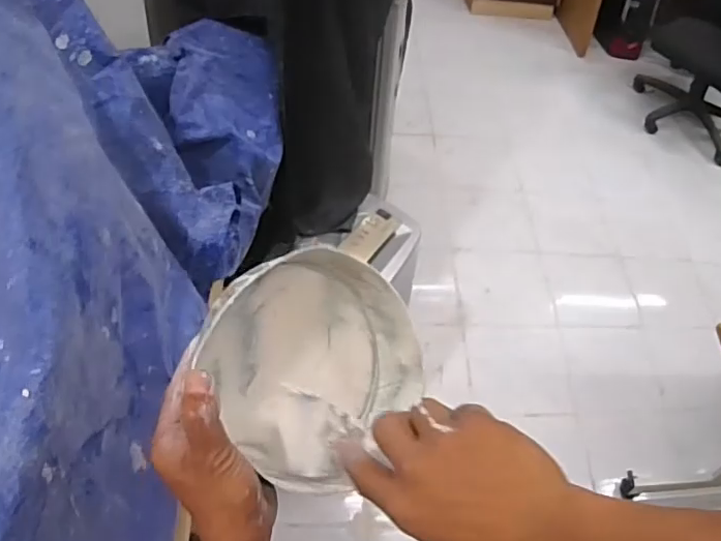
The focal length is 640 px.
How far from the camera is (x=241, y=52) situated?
111.7 centimetres

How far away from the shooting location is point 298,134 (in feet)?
3.865

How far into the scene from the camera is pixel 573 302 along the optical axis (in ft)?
6.303

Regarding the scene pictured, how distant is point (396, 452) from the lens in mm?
333

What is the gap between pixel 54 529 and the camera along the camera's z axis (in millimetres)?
471

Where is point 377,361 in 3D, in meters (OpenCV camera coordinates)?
(0.014, 0.074, 0.513)

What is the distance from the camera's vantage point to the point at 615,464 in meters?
1.524

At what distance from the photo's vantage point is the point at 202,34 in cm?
110.5

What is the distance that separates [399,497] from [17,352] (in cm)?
36.8

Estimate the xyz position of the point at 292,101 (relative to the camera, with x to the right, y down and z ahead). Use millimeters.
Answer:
(-126, -311, 1141)

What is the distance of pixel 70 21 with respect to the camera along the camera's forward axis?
80.2 centimetres

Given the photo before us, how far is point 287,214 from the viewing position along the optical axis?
1.244 meters

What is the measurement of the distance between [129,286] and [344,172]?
2.293 feet

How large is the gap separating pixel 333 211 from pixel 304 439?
917 mm

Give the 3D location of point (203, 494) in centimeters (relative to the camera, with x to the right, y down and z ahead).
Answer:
(-9.8, 13.6, 36.9)
